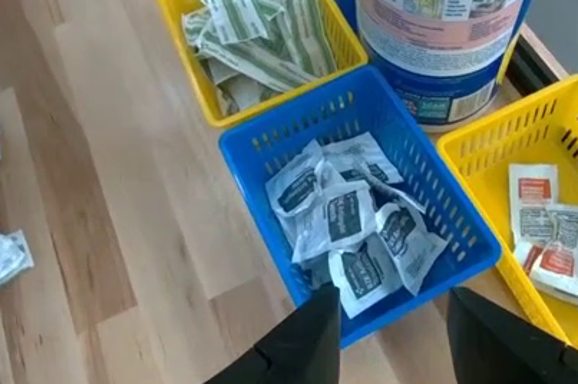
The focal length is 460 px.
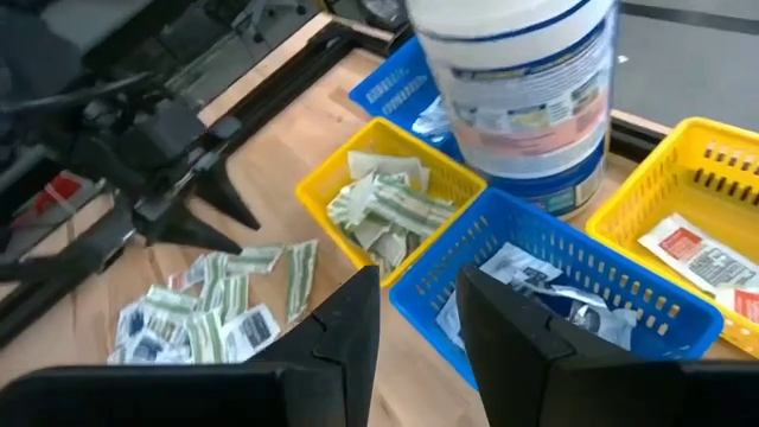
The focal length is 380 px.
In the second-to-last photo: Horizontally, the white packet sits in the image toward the right.
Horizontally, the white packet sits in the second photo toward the right.
